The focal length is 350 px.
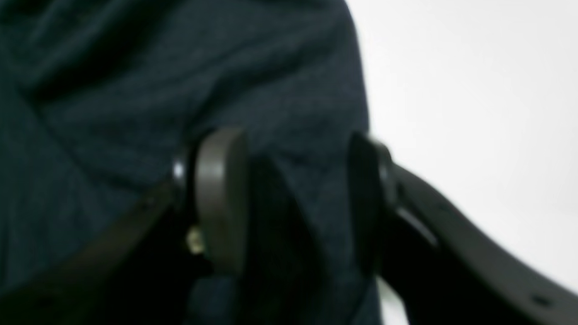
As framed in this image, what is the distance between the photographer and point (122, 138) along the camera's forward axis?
0.124 m

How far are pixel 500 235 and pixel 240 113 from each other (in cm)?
9.7

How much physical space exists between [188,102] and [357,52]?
0.062 m

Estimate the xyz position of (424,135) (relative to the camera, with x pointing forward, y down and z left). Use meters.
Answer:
(0.121, -0.009, -0.047)

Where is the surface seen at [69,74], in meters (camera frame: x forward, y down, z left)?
(0.127, -0.031, 0.079)

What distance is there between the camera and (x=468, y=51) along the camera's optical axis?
12.4 centimetres

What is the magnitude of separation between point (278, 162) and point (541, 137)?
0.298 ft

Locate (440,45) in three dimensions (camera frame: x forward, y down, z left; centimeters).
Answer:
(12.6, -4.2, -5.5)

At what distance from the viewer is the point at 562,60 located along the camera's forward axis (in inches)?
4.78

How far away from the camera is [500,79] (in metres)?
0.122

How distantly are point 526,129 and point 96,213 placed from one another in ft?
0.504

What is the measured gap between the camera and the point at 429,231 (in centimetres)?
7.2

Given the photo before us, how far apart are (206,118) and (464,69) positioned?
9.3 cm

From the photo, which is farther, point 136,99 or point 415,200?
point 136,99

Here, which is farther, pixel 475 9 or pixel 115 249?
pixel 475 9

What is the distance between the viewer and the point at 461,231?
0.070 metres

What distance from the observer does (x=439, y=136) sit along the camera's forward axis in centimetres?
12.0

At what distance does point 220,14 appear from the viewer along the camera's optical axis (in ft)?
0.419

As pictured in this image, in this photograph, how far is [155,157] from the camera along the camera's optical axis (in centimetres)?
12.3

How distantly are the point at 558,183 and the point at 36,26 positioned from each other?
194 millimetres
